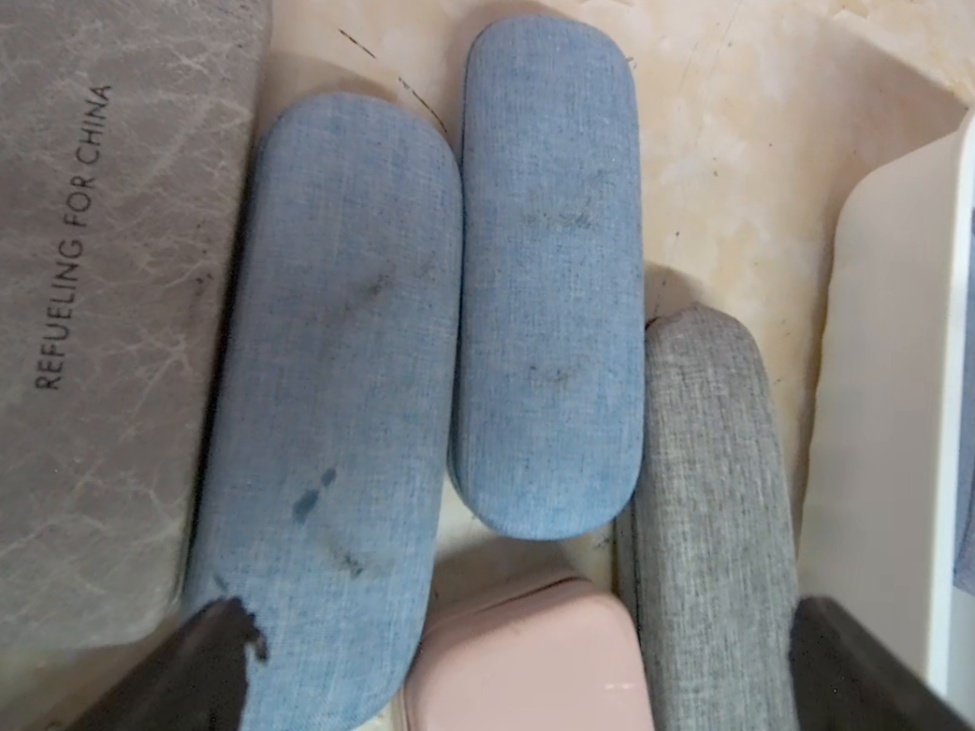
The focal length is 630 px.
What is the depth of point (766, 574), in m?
0.202
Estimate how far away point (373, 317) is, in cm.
16.5
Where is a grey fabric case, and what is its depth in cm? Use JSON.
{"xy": [714, 548], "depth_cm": 19.4}
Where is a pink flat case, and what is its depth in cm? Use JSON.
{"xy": [531, 724], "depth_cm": 17.0}
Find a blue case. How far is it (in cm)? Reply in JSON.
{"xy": [326, 403], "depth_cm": 15.5}
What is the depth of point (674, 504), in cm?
19.4
